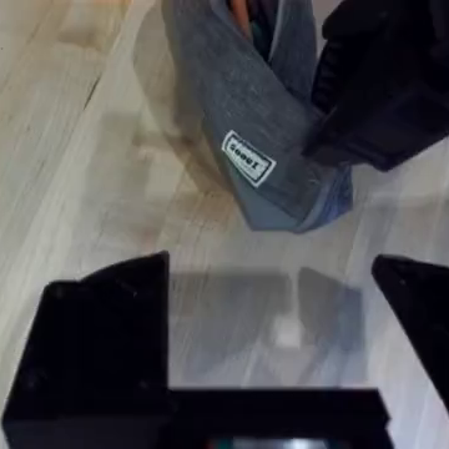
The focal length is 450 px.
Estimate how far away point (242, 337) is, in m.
0.32
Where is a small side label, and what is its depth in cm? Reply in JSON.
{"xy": [252, 162], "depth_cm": 28.8}
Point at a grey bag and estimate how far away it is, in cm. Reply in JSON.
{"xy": [250, 87], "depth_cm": 27.1}
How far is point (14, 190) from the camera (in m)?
0.34
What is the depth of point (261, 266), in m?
0.33
